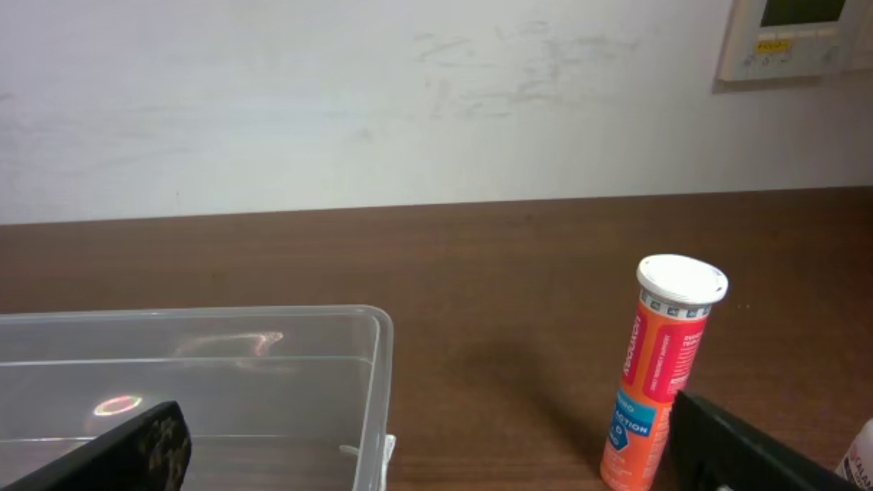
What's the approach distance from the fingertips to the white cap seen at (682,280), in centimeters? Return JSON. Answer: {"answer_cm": 9.9}
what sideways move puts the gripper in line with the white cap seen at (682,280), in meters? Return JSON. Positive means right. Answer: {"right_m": 0.112}
